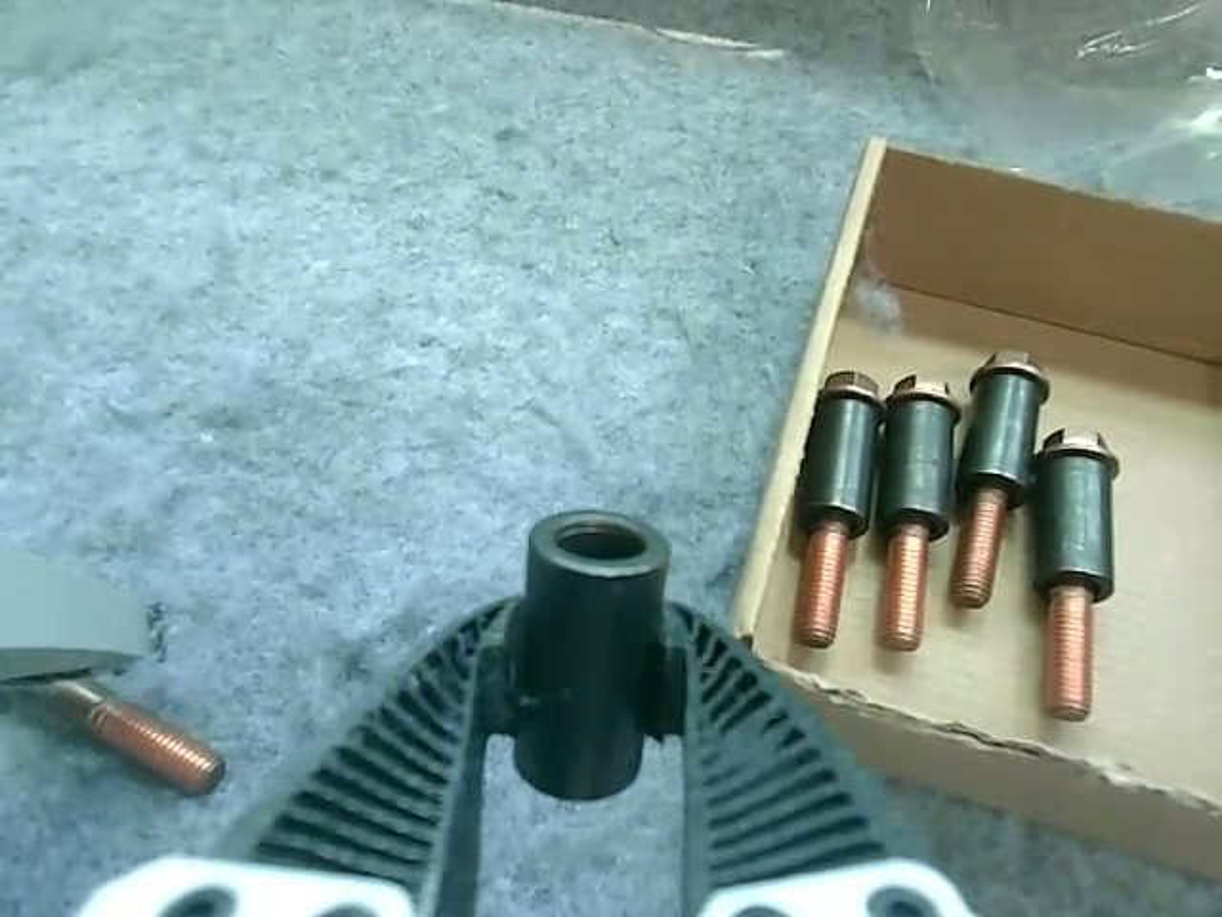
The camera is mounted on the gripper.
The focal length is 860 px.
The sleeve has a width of 0.8 inches.
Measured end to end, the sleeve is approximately 1.6 inches.
